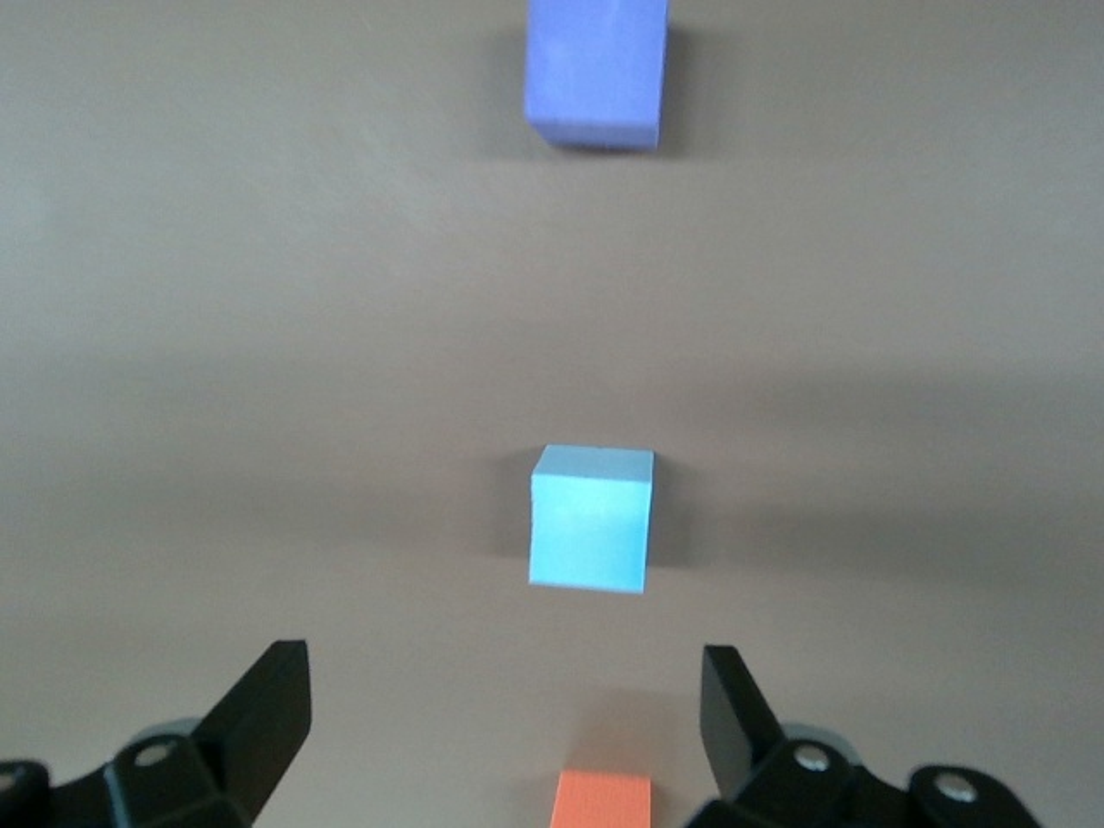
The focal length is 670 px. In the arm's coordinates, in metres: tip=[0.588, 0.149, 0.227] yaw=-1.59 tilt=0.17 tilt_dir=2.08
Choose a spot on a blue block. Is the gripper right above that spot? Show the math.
Blue block: at (595, 50)
Going straight down, the gripper lands at: (583, 465)
Error right in the image ≈ 0.006 m
Error up in the image ≈ 0.191 m
Image right, in the arm's axes = (cos(yaw), sin(yaw)) = (cos(-1.59), sin(-1.59)) = (-0.019, -1.000)
Image up, in the arm's axes = (-sin(yaw), cos(yaw)) = (1.000, -0.019)
Move = error right × image right + error up × image up = 0.006 × (-0.019, -1.000) + 0.191 × (1.000, -0.019) = (0.191, -0.010) m
Target = tip + move = (0.588, 0.149) + (0.191, -0.010) = (0.779, 0.139) m
Length of the move = √(0.191² + (-0.010)²) = 0.191 m
Lined up (within 0.02 m)? 0.191 ≥ 0.02, so no
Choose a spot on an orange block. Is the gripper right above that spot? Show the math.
Orange block: at (592, 801)
Going straight down, the gripper lands at: (583, 465)
Error right in the image ≈ 0.001 m
Error up in the image ≈ -0.233 m
Image right, in the arm's axes = (cos(yaw), sin(yaw)) = (cos(-1.59), sin(-1.59)) = (-0.019, -1.000)
Image up, in the arm's axes = (-sin(yaw), cos(yaw)) = (1.000, -0.019)
Move = error right × image right + error up × image up = 0.001 × (-0.019, -1.000) + (-0.233) × (1.000, -0.019) = (-0.233, 0.003) m
Target = tip + move = (0.588, 0.149) + (-0.233, 0.003) = (0.355, 0.152) m
Length of the move = √((-0.233)² + 0.003²) = 0.233 m
Lined up (within 0.02 m)? 0.233 ≥ 0.02, so no
